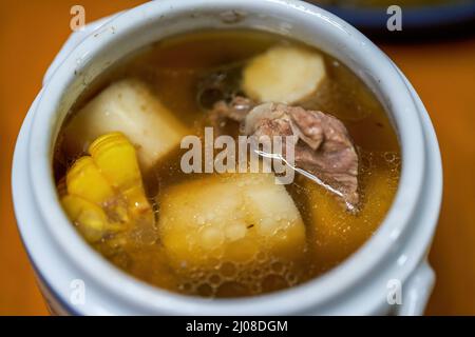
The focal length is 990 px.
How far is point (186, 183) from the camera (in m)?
0.34
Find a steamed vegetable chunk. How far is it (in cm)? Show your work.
Position in the image: (229, 220)
Edges: (159, 221), (301, 220)
Span in pixels = sqrt((301 - 159)^2 + (221 - 220)^2) = 142 px
Physical span ≈ 4.6 cm
Depth = focal length * physical span / span in pixels = 990 * 4.6 / 142 = 32.1 cm
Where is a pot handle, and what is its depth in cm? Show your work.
Position in the image: (74, 43)
Edges: (43, 77), (120, 12)
Span in pixels = sqrt((120 - 43)^2 + (77 - 12)^2) = 101 px
Physical span ≈ 3.6 cm
Depth = focal length * physical span / span in pixels = 990 * 3.6 / 101 = 35.3 cm
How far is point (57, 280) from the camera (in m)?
0.29
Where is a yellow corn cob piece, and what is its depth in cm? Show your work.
Position in the image: (106, 189)
Edges: (98, 239), (112, 133)
Span in pixels = sqrt((112 - 98)^2 + (239 - 133)^2) = 107 px
Physical span ≈ 3.5 cm
Depth = focal length * physical span / span in pixels = 990 * 3.5 / 107 = 32.4 cm
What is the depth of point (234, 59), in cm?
37.4
